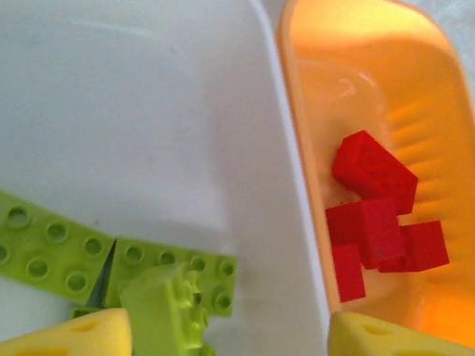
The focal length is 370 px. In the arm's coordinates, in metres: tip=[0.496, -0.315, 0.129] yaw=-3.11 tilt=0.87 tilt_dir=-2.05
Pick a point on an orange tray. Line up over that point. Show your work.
Orange tray: pixel (455, 157)
Where the gripper would land: (159, 318)
Gap right in the image ≈ 0.212 m
Gap up in the image ≈ 0.105 m
Image right, in the arm's axes = (cos(yaw), sin(yaw)) = (cos(-3.11), sin(-3.11)) = (-1.000, -0.032)
Image up, in the arm's axes = (-sin(yaw), cos(yaw)) = (0.032, -1.000)
Move = gap right × image right + gap up × image up = 0.212 × (-1.000, -0.032) + 0.105 × (0.032, -1.000) = (-0.209, -0.112) m
Target = tip + move = (0.496, -0.315) + (-0.209, -0.112) = (0.287, -0.427) m
Distance to move = √((-0.209)² + (-0.112)²) = 0.237 m
Lined up already (within 0.02 m)? 0.237 ≥ 0.02, so no
